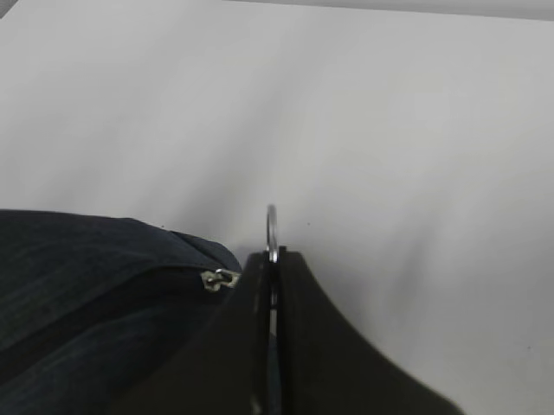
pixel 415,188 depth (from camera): 10.3 in
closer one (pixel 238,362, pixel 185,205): pixel 238,362
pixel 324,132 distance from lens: 12.2 in
